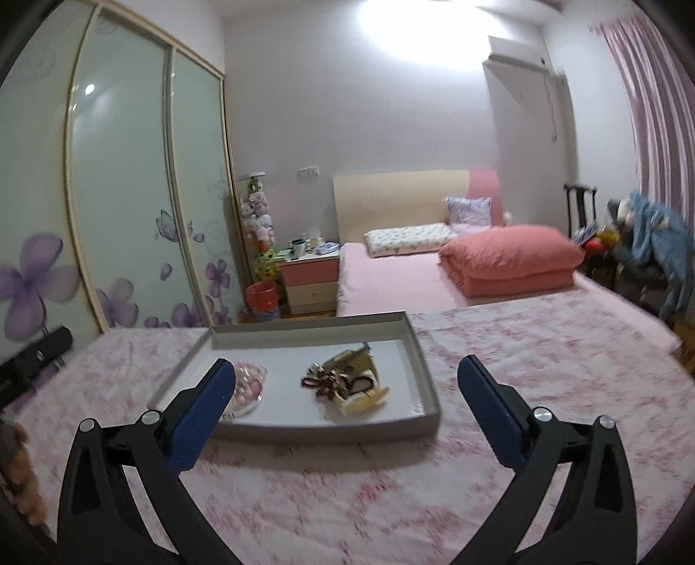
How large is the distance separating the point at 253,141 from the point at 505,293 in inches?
87.62

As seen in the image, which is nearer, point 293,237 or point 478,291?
point 478,291

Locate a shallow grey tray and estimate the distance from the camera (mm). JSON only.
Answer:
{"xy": [428, 378], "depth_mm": 262}

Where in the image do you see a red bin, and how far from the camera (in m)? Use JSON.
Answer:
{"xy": [263, 300], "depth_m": 2.009}

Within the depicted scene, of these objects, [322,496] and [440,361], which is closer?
[322,496]

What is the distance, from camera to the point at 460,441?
8.05 inches

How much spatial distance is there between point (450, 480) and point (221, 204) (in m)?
2.232

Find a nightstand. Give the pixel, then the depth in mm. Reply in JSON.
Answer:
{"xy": [311, 278], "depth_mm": 2045}

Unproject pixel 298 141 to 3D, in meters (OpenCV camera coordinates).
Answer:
(-0.418, -1.199, 2.031)

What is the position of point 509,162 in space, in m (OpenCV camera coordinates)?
(1.537, -1.135, 2.016)

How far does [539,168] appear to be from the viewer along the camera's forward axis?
2008mm

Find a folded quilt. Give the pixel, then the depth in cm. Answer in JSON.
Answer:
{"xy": [513, 257], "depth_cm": 103.2}

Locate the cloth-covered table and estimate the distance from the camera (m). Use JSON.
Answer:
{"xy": [521, 370], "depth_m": 0.273}

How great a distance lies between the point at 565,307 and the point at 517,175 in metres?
2.332

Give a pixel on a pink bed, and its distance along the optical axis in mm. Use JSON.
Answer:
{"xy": [391, 278], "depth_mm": 1466}

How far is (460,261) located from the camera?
3.967 ft

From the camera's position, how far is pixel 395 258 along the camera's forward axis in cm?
174.8

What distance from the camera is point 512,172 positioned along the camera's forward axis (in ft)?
6.716

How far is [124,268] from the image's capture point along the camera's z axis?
930 mm

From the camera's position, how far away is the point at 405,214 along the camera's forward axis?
84.43 inches

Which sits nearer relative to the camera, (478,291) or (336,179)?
(478,291)

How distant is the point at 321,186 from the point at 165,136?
133.2 centimetres

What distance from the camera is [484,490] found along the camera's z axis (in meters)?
0.148
